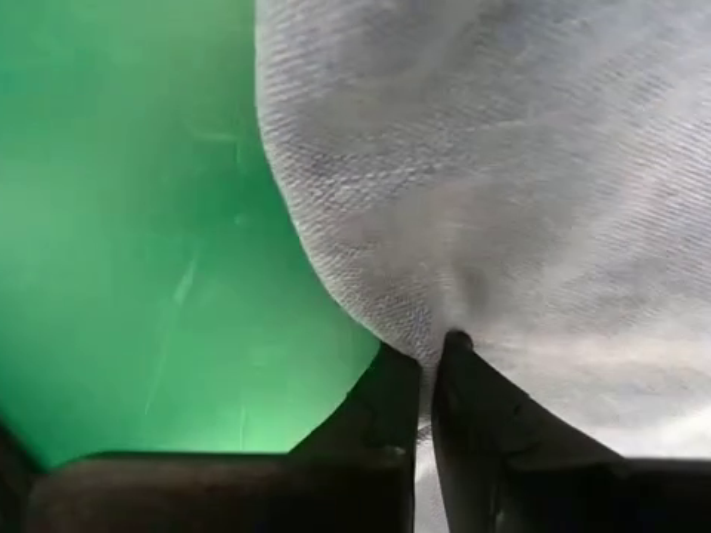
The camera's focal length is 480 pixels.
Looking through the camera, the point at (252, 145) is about 99 millimeters away.
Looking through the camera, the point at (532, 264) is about 103 millimeters away.
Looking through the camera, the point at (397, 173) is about 95 millimeters away.
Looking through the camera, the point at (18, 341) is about 118 millimeters away.
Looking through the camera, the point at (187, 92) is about 95 millimeters away.
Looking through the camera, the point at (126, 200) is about 104 millimeters away.
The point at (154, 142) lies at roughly 99 millimeters from the camera.
